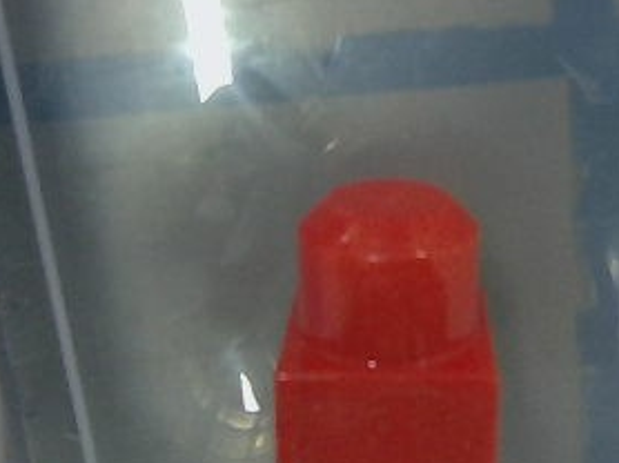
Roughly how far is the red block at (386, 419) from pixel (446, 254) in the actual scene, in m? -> approx. 0.024 m
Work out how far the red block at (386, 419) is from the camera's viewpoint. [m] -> approx. 0.142 m
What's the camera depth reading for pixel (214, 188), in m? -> approx. 0.171 m
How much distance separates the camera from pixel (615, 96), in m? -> approx. 0.161 m
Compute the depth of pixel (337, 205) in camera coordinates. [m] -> approx. 0.153 m
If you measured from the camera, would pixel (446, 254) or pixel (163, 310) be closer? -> pixel (446, 254)
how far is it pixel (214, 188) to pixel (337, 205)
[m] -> approx. 0.026 m
